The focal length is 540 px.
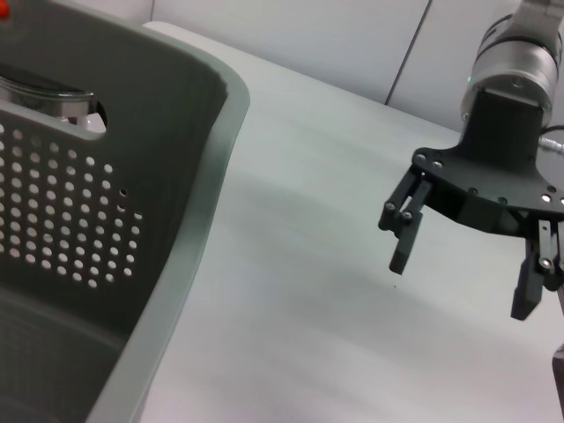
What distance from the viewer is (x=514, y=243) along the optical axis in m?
0.588

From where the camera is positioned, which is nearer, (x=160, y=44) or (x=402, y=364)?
(x=160, y=44)

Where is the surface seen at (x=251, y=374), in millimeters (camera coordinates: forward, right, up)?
(350, -16, -104)

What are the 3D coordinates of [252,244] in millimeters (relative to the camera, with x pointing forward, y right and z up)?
(455, -20, -25)

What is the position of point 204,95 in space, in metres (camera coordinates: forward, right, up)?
(0.248, -0.033, 0.055)

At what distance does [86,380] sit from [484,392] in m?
0.276

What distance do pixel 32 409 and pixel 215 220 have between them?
219 millimetres

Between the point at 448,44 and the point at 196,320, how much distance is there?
0.595 meters

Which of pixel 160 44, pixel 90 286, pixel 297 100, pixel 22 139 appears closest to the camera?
pixel 160 44

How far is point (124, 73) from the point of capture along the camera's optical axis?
0.832 ft

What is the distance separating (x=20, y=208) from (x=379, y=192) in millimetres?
384

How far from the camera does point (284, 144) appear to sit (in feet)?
2.026

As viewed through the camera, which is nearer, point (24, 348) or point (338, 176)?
point (24, 348)

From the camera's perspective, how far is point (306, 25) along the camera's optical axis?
79.9 cm

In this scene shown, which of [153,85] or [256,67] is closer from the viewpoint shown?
[153,85]

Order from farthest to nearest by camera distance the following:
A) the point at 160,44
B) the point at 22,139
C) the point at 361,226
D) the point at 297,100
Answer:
the point at 297,100, the point at 361,226, the point at 22,139, the point at 160,44

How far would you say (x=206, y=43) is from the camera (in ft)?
2.639

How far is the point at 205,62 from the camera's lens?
241mm

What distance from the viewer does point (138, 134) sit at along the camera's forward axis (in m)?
0.268

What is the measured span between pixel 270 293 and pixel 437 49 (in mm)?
531

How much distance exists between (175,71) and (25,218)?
0.444 ft

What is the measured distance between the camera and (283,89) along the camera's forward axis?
2.446 ft

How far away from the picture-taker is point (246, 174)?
54.4cm
